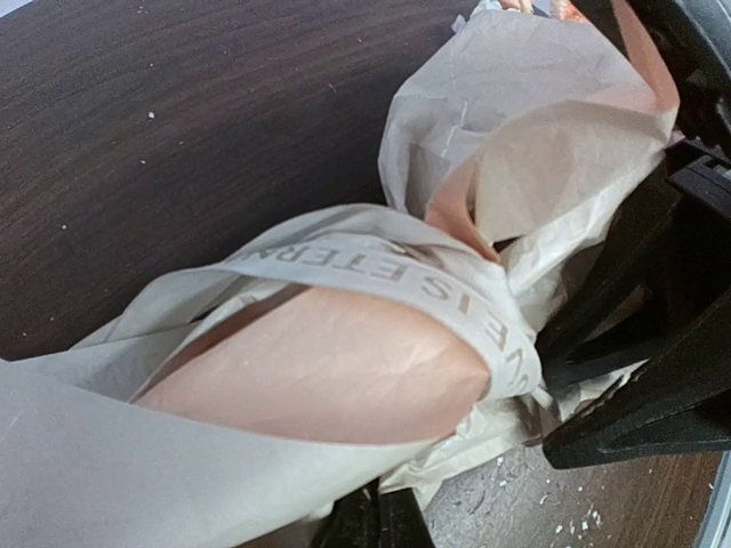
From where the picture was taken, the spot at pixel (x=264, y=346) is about 3.2 inches away.
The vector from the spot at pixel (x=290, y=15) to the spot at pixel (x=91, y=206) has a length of 8.3 inches.
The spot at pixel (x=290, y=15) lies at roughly 9.6 inches from the camera.
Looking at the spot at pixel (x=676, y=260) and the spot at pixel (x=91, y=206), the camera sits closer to the spot at pixel (x=676, y=260).
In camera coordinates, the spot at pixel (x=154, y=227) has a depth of 5.9 inches.
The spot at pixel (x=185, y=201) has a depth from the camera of 6.2 inches.
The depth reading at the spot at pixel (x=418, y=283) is 3.4 inches.
